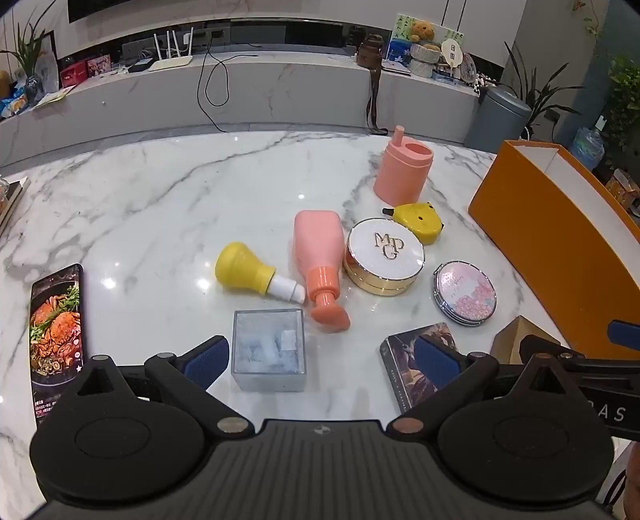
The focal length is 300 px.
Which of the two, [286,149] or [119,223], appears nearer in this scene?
[119,223]

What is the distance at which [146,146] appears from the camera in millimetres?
381

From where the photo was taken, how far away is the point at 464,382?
7.5 cm

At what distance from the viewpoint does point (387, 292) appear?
10.27 inches

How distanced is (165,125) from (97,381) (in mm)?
1452

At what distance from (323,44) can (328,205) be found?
137.2 cm

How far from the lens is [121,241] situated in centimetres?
26.8

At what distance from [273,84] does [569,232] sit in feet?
4.047

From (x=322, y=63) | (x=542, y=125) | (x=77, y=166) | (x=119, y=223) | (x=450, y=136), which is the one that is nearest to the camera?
(x=119, y=223)

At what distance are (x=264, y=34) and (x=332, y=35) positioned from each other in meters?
0.340

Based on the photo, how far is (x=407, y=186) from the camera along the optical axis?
321 millimetres

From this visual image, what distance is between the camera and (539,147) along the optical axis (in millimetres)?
316

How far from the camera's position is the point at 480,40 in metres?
1.093

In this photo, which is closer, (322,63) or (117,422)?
(117,422)

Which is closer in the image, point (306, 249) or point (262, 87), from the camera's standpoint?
point (306, 249)

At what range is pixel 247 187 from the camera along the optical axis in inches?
13.29

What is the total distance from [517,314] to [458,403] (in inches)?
10.62

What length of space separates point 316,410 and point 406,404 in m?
0.065

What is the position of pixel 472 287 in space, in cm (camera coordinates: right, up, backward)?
(14.9, -2.0, -26.7)

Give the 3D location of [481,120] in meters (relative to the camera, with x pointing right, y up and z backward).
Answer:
(0.773, 0.705, -1.155)

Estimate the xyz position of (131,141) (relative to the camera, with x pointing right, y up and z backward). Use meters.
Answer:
(-0.888, 0.591, -1.103)

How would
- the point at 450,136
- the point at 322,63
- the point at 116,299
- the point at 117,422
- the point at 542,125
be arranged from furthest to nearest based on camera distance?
1. the point at 542,125
2. the point at 450,136
3. the point at 322,63
4. the point at 116,299
5. the point at 117,422

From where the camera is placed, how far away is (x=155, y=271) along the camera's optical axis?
0.252 metres
